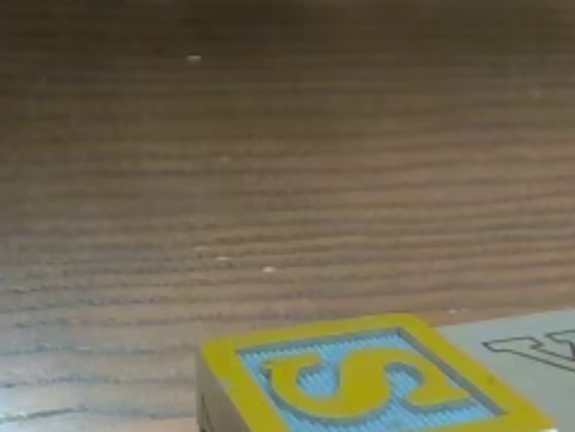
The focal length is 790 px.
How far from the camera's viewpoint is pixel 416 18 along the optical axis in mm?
227

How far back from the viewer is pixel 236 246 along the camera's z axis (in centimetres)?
20.7

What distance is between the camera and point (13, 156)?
0.18m

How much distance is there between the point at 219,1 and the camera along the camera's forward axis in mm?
202

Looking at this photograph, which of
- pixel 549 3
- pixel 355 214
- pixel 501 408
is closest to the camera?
pixel 501 408

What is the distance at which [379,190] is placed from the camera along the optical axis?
0.22 meters

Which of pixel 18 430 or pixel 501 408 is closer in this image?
pixel 501 408

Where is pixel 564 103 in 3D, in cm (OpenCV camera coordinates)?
(8.1, -3.4, 25.1)

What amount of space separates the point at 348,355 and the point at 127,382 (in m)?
0.11

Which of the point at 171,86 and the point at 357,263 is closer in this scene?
the point at 171,86

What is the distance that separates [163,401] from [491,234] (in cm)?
10.8

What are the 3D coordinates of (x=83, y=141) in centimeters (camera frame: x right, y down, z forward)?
(-5.0, -1.8, 18.8)

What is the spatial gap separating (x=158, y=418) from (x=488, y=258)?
10.7 cm

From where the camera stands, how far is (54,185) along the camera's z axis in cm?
18.6

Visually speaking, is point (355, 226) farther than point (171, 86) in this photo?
Yes

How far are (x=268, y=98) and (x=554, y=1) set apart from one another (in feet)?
0.32

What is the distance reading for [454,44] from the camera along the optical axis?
0.23m

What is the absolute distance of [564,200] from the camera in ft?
0.83

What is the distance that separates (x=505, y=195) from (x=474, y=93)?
0.103 ft

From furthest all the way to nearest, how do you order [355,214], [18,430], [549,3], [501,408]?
[549,3]
[355,214]
[18,430]
[501,408]

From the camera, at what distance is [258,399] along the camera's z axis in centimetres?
8.7

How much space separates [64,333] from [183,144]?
0.06 metres

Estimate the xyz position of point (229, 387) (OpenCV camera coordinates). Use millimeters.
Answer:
(-7, 19, 88)
